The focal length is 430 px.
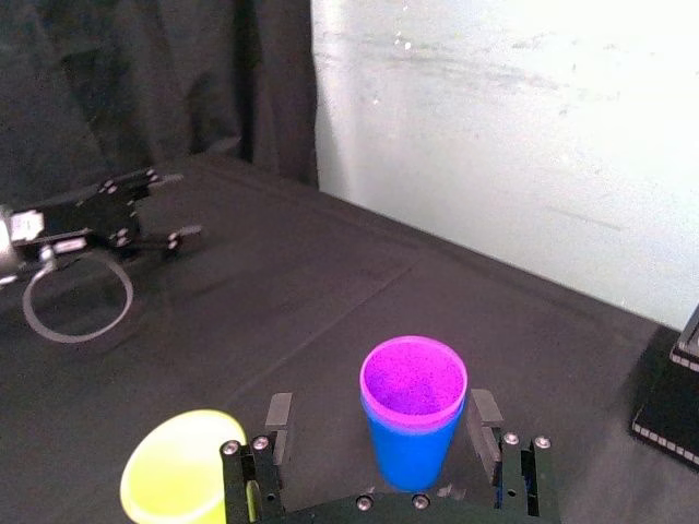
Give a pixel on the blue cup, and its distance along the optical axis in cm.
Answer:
(410, 452), 25.6 cm

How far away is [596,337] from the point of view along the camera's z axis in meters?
0.41

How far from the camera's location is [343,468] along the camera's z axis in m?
0.31

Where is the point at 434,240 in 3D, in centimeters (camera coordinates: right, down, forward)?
(10.4, -3.7, 56.1)

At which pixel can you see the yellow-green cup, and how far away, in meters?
(180, 478), 0.250 meters

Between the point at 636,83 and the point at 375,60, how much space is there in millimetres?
476

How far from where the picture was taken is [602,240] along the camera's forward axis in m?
0.68

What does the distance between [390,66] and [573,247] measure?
0.48 m

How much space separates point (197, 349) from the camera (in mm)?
419

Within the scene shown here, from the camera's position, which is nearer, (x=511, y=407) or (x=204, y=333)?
(x=511, y=407)

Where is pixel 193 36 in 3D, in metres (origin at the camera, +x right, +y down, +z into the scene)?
(-0.287, -0.417, 0.764)

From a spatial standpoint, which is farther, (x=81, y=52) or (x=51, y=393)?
(x=81, y=52)

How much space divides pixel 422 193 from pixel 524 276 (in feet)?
1.53

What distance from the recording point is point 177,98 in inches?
32.03

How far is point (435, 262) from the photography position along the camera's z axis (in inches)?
20.46

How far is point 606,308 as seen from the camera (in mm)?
437

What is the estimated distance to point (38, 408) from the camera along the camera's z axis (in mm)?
367

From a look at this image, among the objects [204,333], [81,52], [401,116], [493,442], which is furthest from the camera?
[401,116]

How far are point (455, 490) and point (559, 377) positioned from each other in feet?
0.47
